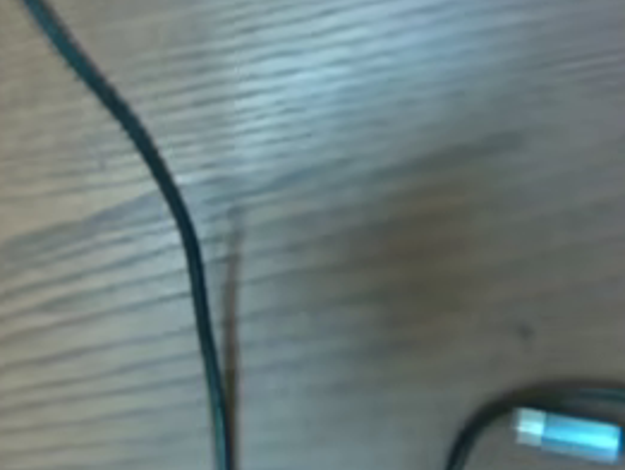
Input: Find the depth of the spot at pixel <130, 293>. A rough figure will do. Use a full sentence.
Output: By my estimate, the spot at pixel <130, 293> is 264mm from the camera.
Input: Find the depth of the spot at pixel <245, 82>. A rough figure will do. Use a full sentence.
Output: By my estimate, the spot at pixel <245, 82> is 251mm from the camera.
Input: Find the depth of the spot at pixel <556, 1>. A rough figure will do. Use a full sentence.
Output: By my estimate, the spot at pixel <556, 1> is 242mm from the camera.
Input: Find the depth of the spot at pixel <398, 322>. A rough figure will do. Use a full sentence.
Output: By my estimate, the spot at pixel <398, 322> is 258mm from the camera.
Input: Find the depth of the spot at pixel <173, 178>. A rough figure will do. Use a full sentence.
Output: By my estimate, the spot at pixel <173, 178> is 257mm from the camera.
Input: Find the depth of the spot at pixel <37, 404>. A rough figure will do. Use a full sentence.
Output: By my estimate, the spot at pixel <37, 404> is 273mm from the camera.
